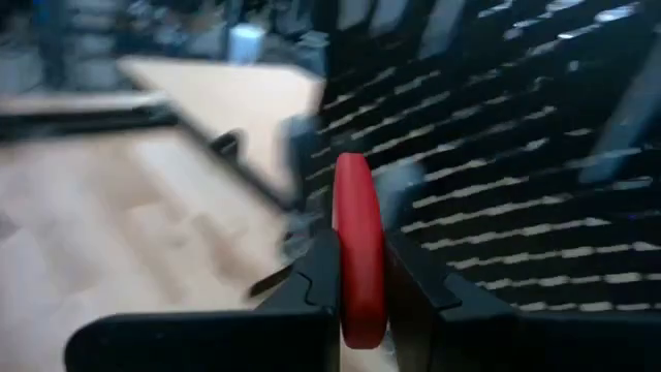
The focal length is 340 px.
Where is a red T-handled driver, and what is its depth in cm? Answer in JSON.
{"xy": [356, 215], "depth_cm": 10.2}
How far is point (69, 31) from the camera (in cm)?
217.7
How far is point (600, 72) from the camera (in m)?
0.185
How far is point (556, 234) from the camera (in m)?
0.214
